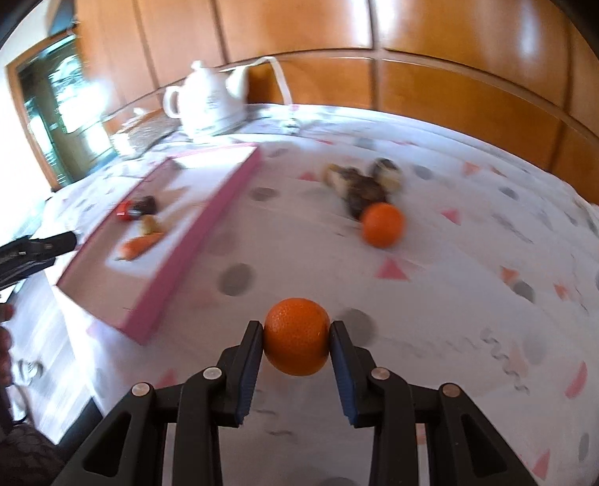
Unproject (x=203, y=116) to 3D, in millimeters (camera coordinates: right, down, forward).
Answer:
(-202, -275, 438)

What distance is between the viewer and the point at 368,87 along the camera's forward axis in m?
0.40

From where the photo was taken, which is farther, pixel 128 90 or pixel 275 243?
pixel 128 90

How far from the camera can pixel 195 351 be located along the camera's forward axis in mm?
152

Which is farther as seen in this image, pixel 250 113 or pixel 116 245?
pixel 250 113

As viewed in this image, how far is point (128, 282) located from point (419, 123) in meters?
0.51

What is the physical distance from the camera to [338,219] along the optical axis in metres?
0.24

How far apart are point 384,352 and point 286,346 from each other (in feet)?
0.26

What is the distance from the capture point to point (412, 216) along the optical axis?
237mm

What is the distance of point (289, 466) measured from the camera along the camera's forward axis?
93 millimetres

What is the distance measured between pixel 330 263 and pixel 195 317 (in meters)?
0.12

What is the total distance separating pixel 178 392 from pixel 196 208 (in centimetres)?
24.6

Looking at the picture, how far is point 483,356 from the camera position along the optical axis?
0.12 m

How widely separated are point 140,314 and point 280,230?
147mm

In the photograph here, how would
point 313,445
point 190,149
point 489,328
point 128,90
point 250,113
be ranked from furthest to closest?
point 128,90 → point 250,113 → point 190,149 → point 489,328 → point 313,445

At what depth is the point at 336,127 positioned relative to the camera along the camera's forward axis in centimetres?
42.1

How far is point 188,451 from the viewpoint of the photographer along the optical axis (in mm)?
37

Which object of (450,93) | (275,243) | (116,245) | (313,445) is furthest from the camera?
(450,93)

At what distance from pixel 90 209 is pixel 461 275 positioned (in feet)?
2.12

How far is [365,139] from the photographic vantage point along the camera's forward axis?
335 millimetres

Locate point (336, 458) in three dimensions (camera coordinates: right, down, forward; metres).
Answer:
(0.022, 0.120, 0.095)

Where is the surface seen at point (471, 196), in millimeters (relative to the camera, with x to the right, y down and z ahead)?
(224, -65, 255)

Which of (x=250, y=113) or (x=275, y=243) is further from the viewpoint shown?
(x=250, y=113)
